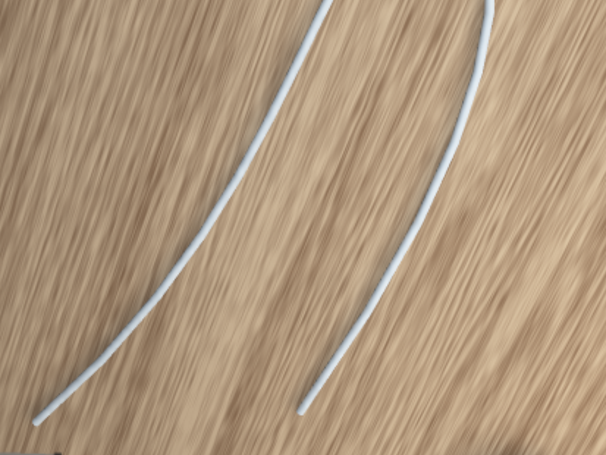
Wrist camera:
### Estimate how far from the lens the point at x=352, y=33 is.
approximately 30.9 centimeters

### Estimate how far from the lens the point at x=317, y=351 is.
approximately 34.8 centimeters

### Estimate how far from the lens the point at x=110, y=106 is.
approximately 30.5 centimeters

